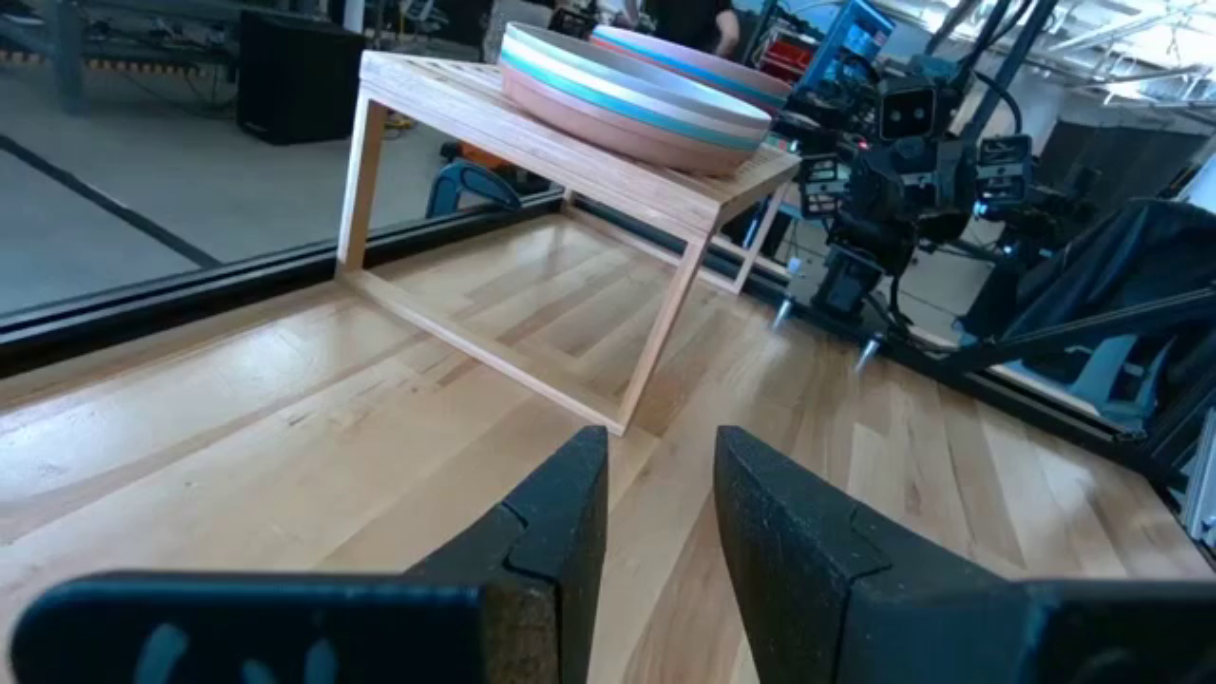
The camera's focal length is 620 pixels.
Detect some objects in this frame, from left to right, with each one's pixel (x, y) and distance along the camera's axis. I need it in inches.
1. black box: [297, 80], 123.7 in
2. small wooden table: [468, 101], 14.9 in
3. pink round bowl: [576, 116], 13.6 in
4. pink round bowl: [768, 94], 21.7 in

